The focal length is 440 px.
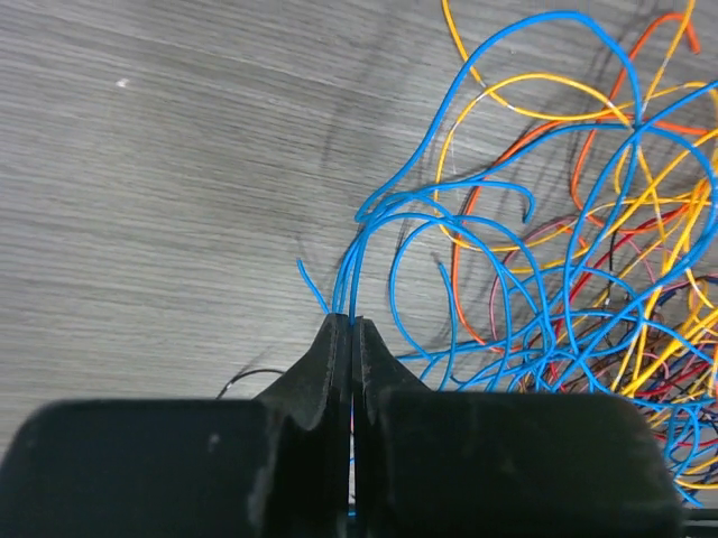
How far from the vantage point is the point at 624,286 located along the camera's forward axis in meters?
0.201

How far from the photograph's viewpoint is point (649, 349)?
0.230 metres

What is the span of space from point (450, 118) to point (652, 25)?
2.99 inches

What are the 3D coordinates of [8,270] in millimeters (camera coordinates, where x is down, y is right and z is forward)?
(0, -134, 165)

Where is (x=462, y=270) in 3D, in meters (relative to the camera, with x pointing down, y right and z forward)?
(0.000, 0.046, 0.198)

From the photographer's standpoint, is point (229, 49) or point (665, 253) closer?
point (229, 49)

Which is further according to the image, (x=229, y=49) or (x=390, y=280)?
(x=390, y=280)

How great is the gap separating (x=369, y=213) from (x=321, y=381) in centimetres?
10.0

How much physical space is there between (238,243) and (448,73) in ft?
0.330

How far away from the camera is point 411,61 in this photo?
15.1 cm

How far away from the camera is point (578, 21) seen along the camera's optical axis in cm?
15.2

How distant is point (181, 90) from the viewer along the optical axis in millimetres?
144

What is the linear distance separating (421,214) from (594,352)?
124mm

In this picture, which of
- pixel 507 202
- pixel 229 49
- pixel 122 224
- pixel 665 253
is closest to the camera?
pixel 229 49

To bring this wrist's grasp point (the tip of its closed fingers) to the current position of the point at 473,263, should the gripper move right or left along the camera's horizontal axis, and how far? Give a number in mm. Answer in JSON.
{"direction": "right", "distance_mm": 54}

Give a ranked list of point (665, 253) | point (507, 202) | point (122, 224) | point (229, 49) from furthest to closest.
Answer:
point (665, 253) > point (507, 202) > point (122, 224) > point (229, 49)

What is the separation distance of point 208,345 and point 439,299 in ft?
0.350

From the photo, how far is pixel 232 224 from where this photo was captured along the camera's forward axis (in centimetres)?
17.0

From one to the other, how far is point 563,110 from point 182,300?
0.558 feet

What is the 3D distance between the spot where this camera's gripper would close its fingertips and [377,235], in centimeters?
4.8

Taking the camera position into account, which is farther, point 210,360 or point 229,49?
point 210,360

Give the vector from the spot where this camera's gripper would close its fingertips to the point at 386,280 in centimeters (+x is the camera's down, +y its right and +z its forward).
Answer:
(-1.4, 1.5, 4.5)

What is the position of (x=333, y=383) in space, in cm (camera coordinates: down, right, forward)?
(2.2, -0.5, 8.6)

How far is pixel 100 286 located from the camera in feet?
0.572

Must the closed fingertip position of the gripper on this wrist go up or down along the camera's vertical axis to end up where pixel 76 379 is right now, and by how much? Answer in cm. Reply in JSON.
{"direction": "down", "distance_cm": 3.0}

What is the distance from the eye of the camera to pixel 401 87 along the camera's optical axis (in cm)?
15.4

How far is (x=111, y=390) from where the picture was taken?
20.1 centimetres
